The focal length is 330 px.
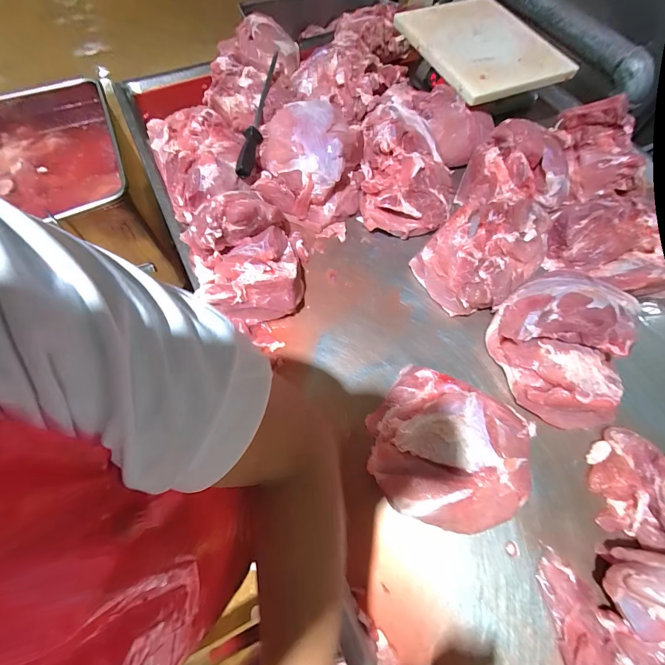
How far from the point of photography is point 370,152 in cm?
72.9

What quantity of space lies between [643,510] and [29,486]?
0.709 m

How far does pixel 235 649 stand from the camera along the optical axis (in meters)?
0.716

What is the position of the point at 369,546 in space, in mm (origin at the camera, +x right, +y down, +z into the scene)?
(55, 318, 487)

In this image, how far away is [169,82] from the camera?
934 mm

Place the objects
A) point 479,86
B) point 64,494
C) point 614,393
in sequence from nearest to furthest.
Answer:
point 64,494 < point 614,393 < point 479,86

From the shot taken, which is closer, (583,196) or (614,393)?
(614,393)

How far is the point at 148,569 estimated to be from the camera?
0.210m

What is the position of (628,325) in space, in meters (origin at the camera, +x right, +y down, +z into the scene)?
(0.475, -0.011, 0.527)

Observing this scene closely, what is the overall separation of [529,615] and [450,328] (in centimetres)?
44.1

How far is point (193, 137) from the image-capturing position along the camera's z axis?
2.403 ft

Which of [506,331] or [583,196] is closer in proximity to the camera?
[506,331]

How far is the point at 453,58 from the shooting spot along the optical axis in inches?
30.49

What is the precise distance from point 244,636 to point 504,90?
1350 mm

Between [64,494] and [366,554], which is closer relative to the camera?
[64,494]

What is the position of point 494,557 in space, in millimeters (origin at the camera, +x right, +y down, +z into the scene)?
(240, 333, 485)

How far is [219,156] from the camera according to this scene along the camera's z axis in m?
0.693

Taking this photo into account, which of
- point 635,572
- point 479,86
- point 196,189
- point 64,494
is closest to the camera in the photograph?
point 64,494

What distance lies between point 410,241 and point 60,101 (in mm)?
1402

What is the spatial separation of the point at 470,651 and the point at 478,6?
1.393 meters

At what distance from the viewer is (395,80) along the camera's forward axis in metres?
0.809

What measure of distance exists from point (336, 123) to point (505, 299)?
1.544ft

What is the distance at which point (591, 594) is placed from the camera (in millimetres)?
457
